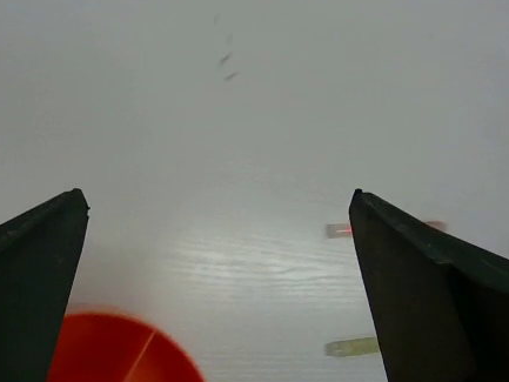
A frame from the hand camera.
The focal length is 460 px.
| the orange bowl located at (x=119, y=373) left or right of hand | left |
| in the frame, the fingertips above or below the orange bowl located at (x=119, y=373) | above |
